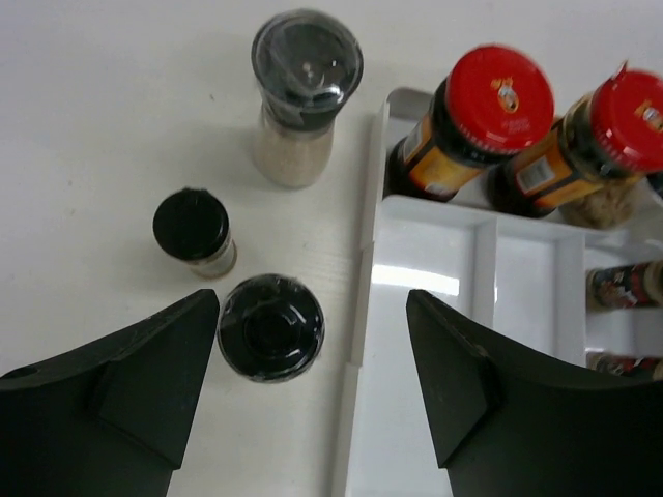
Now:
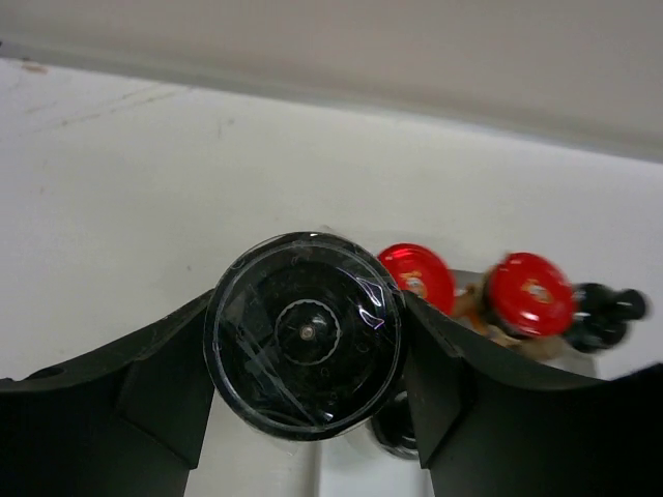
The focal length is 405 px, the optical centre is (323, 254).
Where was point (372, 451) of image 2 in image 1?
hidden
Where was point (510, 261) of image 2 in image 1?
[621, 79]
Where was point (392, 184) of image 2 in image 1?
[450, 20]
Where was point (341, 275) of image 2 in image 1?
moved
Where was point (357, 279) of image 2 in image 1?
moved
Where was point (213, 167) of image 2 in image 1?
out of view
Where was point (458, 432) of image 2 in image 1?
on the gripper
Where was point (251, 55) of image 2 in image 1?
out of view
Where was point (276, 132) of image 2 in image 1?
out of view
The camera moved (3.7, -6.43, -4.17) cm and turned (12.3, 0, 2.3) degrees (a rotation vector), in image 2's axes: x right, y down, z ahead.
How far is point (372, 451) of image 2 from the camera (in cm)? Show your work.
Same point in image 1: hidden, so can't triangulate
Depth by eye ≈ 36.0 cm
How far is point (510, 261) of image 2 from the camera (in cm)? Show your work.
Same point in image 1: (621, 79)
Lens distortion: small
Without the rotation = (621, 79) rotated by (-12.3, 0, -2.3) degrees = (596, 164)
Disparity in y = 164 - 261 = -97 px
Pixels from centre = 164 - 254 = -90 px
Depth = (focal length · move down - pixels from centre · move ahead) / disparity = (405 · (-6.43) - (-90) · (-4.17)) / (-97) = (-2604.15 - 375.3) / (-97) = -2979.45 / (-97) = 30.7 cm
